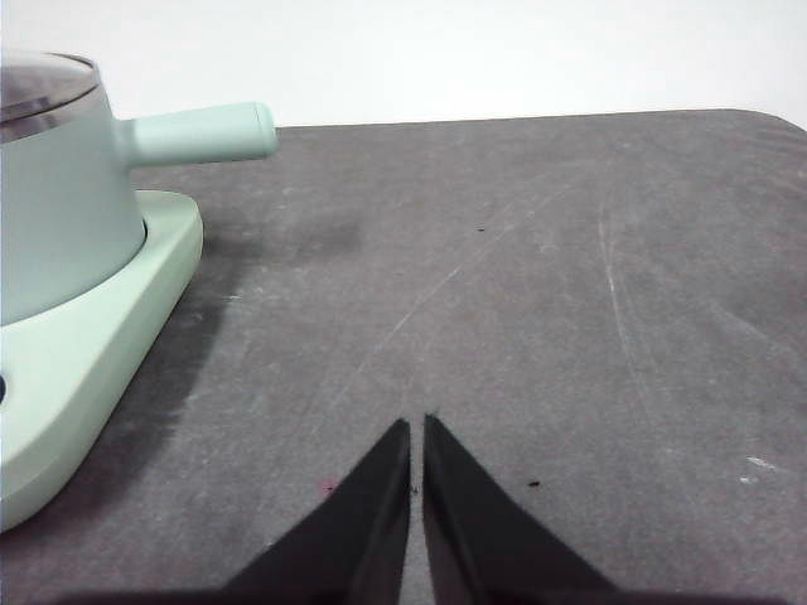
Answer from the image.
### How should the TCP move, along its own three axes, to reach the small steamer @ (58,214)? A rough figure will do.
To land the fingertips on the small steamer @ (58,214), translate the gripper 17 cm left, 1 cm up and 16 cm forward.

